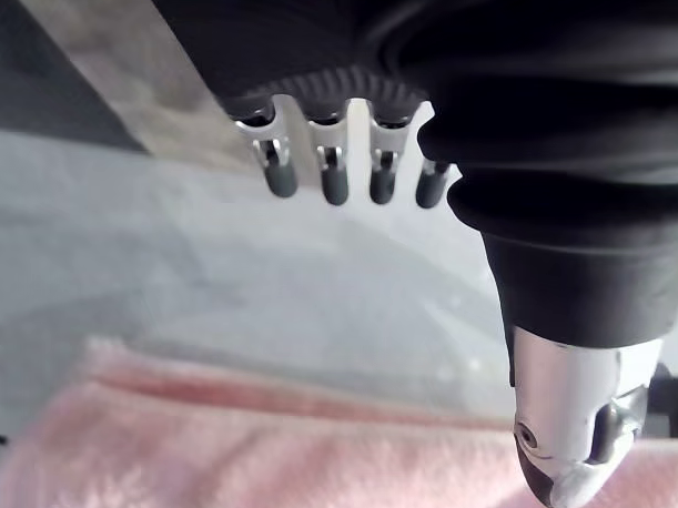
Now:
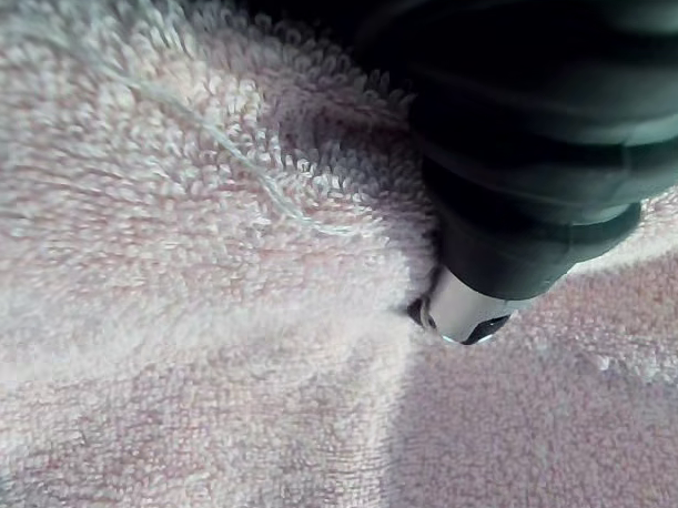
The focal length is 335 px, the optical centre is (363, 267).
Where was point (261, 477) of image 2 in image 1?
out of view
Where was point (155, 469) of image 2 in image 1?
out of view
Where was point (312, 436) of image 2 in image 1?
out of view
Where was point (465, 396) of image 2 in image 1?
out of view
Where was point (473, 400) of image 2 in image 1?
out of view
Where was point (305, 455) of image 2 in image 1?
out of view
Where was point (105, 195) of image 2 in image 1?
out of view
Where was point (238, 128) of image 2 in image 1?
out of view
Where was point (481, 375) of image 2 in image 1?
out of view
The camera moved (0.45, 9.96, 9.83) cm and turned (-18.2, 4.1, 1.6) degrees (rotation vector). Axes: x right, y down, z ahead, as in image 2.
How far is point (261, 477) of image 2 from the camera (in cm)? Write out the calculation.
Match in image 1: out of view, so can't triangulate
Estimated depth: about 10.3 cm
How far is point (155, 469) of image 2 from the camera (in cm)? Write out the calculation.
Match in image 1: out of view, so can't triangulate
Estimated depth: about 9.9 cm
